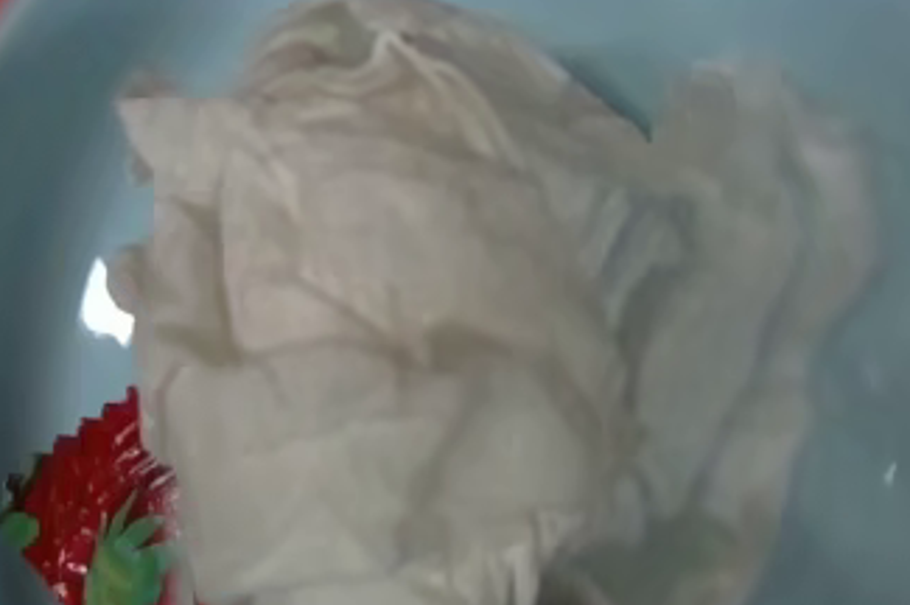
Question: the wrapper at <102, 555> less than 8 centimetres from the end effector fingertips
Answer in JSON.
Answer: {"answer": true}

